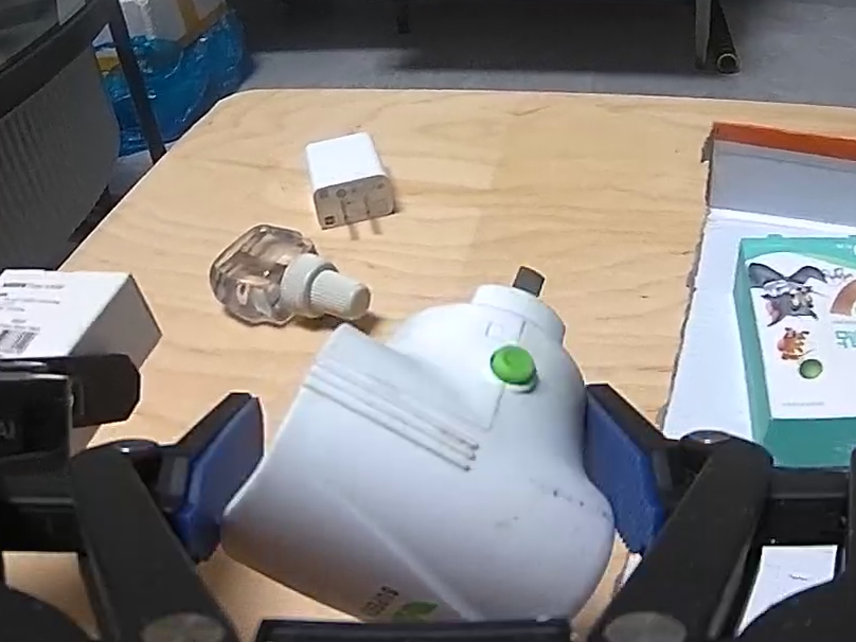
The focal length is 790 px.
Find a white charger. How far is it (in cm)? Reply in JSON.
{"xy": [351, 184], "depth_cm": 40.0}
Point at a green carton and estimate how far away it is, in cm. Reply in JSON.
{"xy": [833, 343], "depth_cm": 25.1}
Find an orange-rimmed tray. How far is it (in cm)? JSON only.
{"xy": [812, 148], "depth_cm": 33.7}
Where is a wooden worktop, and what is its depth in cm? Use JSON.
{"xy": [578, 153], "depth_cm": 43.9}
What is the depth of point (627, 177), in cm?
41.3
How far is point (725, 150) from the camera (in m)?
0.356
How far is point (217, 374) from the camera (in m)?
0.329
